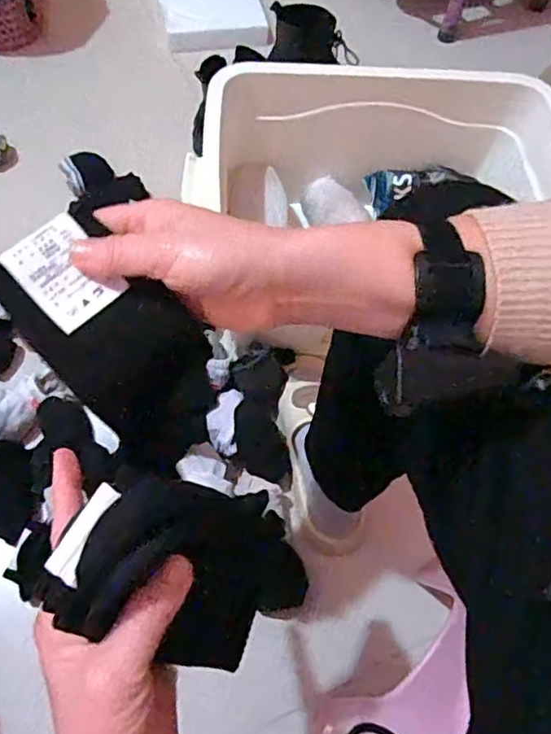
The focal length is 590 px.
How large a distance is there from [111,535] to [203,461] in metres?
0.136

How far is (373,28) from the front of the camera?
1246mm

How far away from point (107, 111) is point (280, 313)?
2.978 feet

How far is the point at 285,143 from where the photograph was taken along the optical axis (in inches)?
33.37

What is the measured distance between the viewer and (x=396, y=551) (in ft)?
2.479

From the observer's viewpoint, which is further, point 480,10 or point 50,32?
point 480,10

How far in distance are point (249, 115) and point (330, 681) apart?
2.336 ft

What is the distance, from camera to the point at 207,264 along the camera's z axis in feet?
0.972

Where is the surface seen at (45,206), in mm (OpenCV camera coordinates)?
(-410, -286, 1010)

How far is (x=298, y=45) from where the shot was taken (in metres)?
0.991

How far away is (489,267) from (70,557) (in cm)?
25.2

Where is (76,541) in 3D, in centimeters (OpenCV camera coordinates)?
(-9.1, 7.9, 27.2)

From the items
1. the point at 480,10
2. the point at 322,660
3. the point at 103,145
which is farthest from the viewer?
the point at 480,10

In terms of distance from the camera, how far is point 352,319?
334 millimetres

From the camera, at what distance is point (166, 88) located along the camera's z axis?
1.113 metres

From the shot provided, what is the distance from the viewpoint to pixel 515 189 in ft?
3.007

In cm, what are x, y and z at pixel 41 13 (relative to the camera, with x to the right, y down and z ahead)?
(-44.6, -67.6, 105.7)

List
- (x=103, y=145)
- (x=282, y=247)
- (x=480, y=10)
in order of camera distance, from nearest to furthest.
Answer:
1. (x=282, y=247)
2. (x=103, y=145)
3. (x=480, y=10)

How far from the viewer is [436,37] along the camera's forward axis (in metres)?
1.268

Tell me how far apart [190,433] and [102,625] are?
19.60 inches

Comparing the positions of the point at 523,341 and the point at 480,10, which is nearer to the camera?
the point at 523,341

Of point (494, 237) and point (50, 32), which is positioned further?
point (50, 32)

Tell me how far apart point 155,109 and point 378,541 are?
2.827 feet
